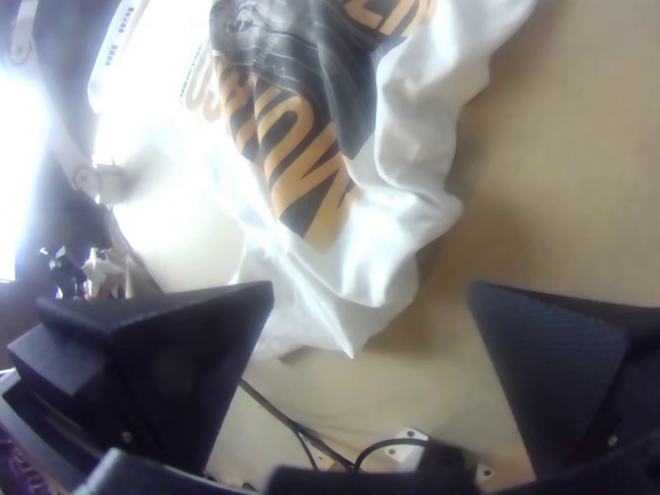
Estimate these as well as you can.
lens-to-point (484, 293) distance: 9 cm
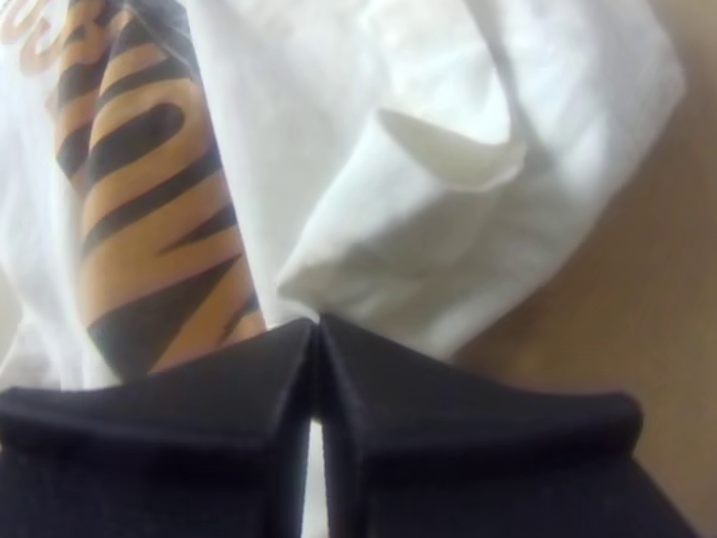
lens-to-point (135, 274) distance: 16 cm
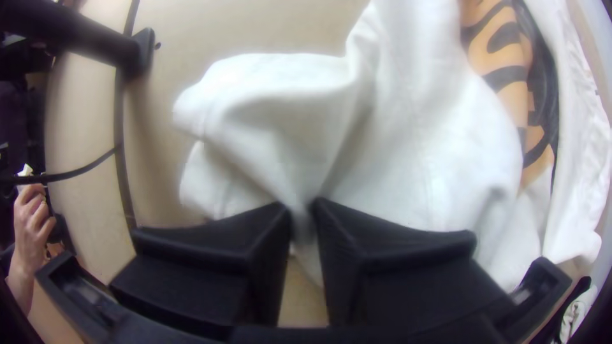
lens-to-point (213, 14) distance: 13 cm
